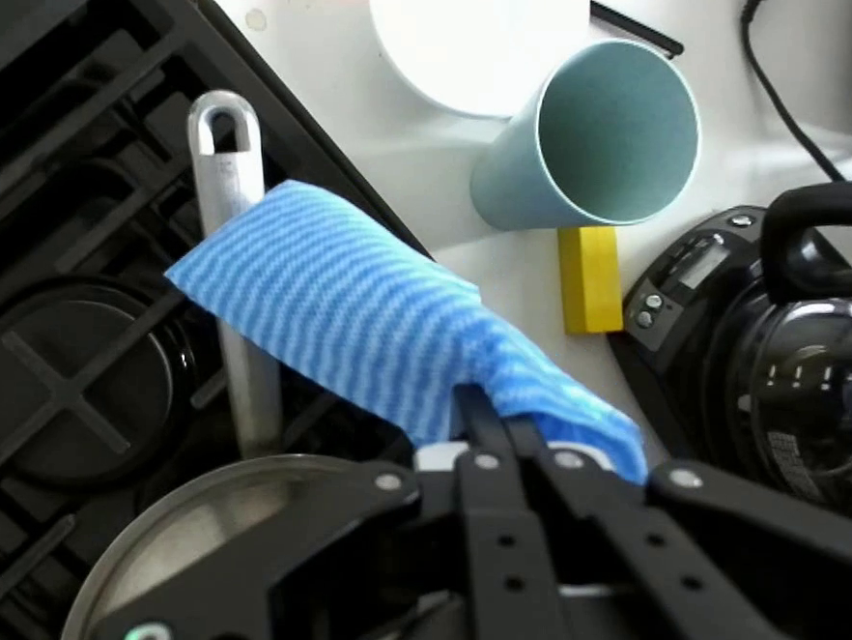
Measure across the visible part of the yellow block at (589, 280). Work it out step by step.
True size ~ 3.5 cm
Edge pixels: (560, 282), (619, 278)
Size in pixels = sqrt((619 - 560)**2 + (282 - 278)**2) = 59 px
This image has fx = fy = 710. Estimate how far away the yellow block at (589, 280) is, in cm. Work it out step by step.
Distance from the camera = focal length * true size / size in pixels = 710 * 3.5 / 59 = 42.1 cm
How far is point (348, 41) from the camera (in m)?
0.439
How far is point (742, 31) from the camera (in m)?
0.488
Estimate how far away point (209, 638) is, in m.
0.086
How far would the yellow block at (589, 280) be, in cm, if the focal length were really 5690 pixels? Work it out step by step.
Distance from the camera = focal length * true size / size in pixels = 5690 * 3.5 / 59 = 337.5 cm
